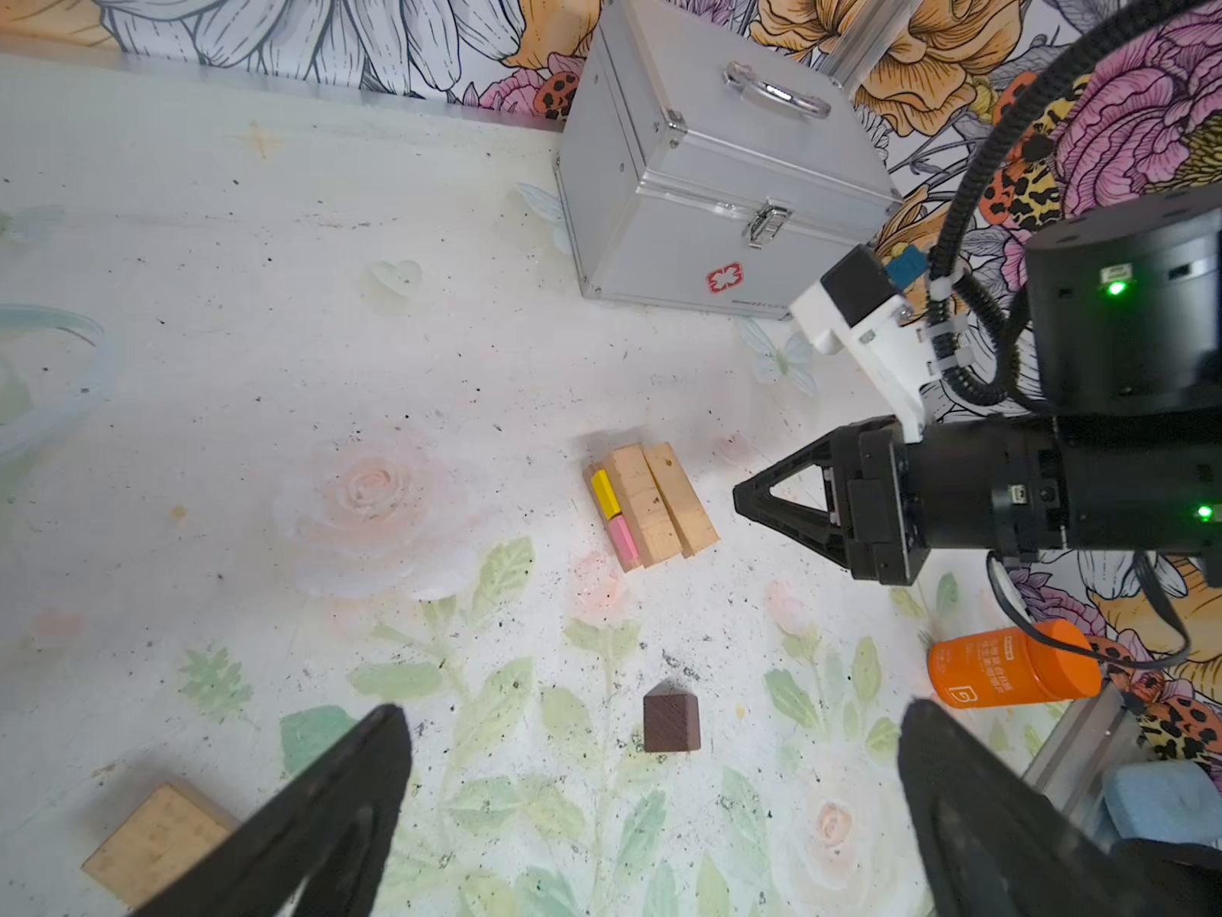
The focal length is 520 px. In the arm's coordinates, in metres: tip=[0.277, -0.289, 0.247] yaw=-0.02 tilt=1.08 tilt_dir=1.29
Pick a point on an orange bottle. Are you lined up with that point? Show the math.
Orange bottle: at (990, 670)
Spot straight below the gripper: (457, 770)
Error right in the image ≈ 0.383 m
Error up in the image ≈ 0.062 m
Image right, in the arm's axes = (cos(yaw), sin(yaw)) = (cos(-0.02), sin(-0.02)) = (1.000, -0.020)
Image up, in the arm's axes = (-sin(yaw), cos(yaw)) = (0.020, 1.000)
Move = error right × image right + error up × image up = 0.383 × (1.000, -0.020) + 0.062 × (0.020, 1.000) = (0.384, 0.054) m
New position = tip + move = (0.277, -0.289) + (0.384, 0.054) = (0.661, -0.235) m
Distance to move = √(0.384² + 0.054²) = 0.388 m
Lined up (within 0.02 m)? 0.388 ≥ 0.02, so no
